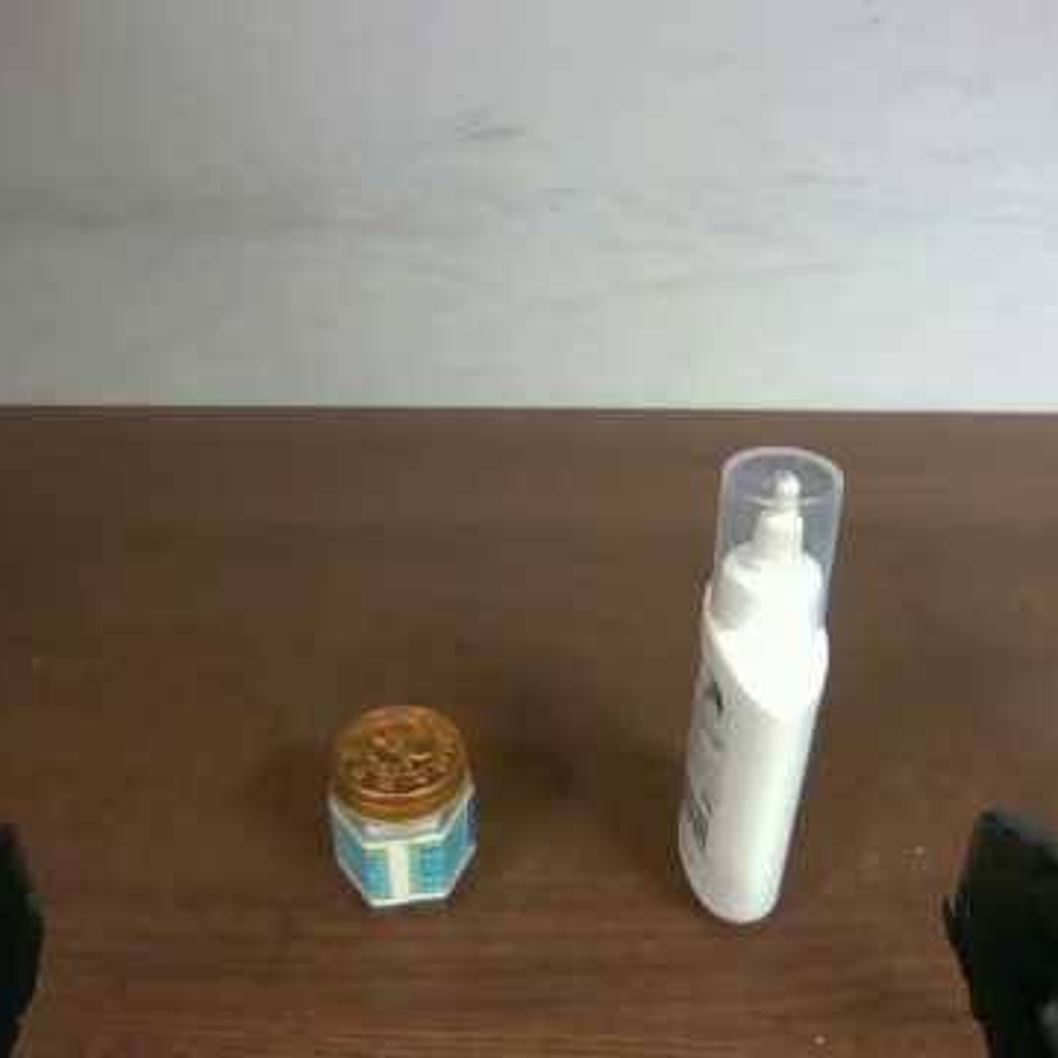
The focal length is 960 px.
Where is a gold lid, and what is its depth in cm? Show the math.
Position in the image: (401, 768)
Edges: (336, 764), (465, 764)
Span in the image = 465 - 336 = 129 px
True span ~ 3.8 cm
Distance from the camera = focal length * true span / span in the image = 960 * 3.8 / 129 = 28.3 cm
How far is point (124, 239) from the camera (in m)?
0.591
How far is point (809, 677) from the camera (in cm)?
24.1
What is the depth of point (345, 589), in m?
0.451
